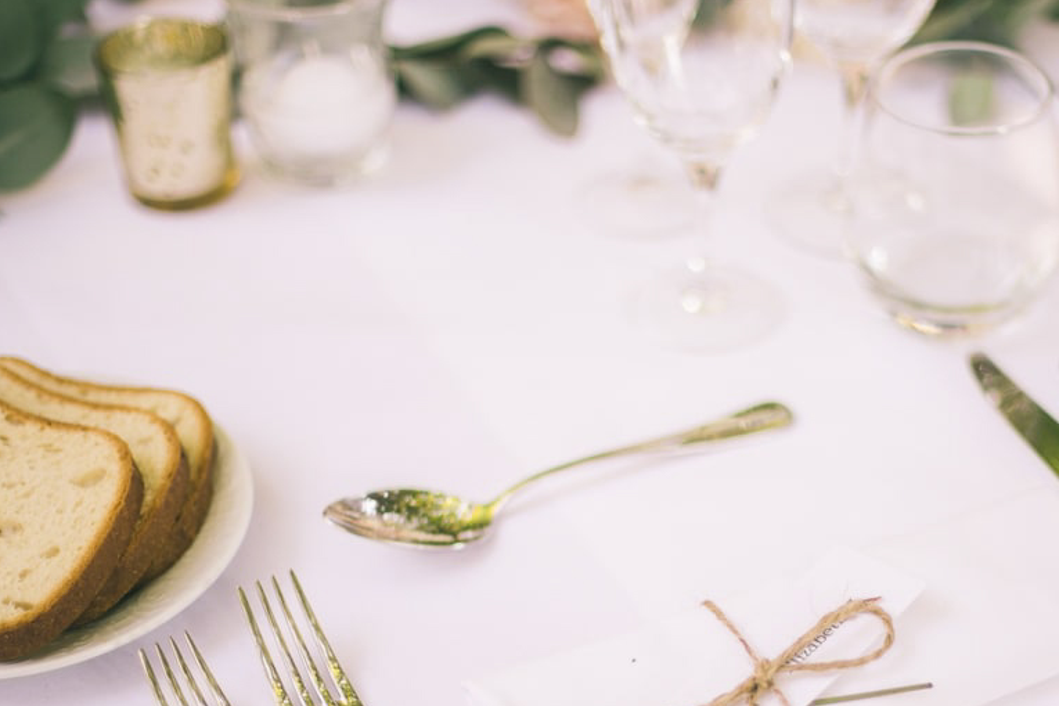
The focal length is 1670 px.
Operator: How distant is the folded white napkin at x=688, y=656 from the silver spoon at x=479, y=515?
Robot: 108 mm
Operator: Give the depth of the folded white napkin at x=688, y=656 relative to the camera.
Robot: 500 mm
Operator: The silver spoon at x=479, y=515: less than 1000 mm from camera? Return a boolean.
Robot: true
Operator: Give me the range from the camera to the point at x=562, y=530.
Robot: 572 mm
Operator: closer to camera: the point at x=24, y=24 or the point at x=487, y=583?
Robot: the point at x=487, y=583
Operator: please estimate depth for the point at x=521, y=572
Robot: 556 mm
